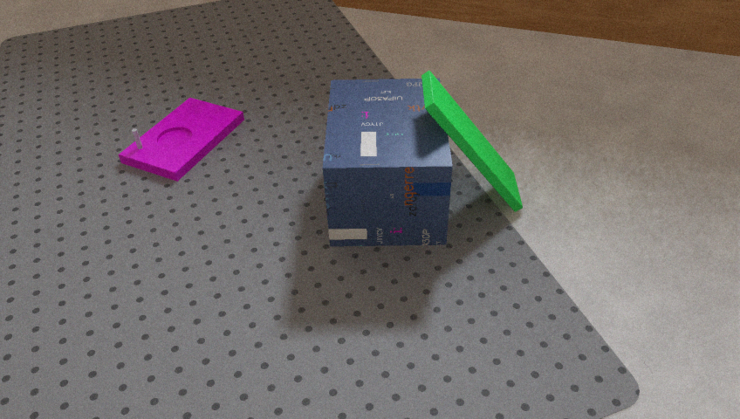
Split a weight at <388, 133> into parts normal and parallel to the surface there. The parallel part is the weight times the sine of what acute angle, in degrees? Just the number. 0
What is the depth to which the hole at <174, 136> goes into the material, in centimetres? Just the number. 0.3
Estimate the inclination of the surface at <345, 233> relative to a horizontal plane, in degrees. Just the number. 90
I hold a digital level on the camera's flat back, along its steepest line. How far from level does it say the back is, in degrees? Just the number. 48
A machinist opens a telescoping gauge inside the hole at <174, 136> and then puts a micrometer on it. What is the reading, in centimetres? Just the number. 3.1
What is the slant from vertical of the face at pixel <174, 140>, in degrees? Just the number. 90
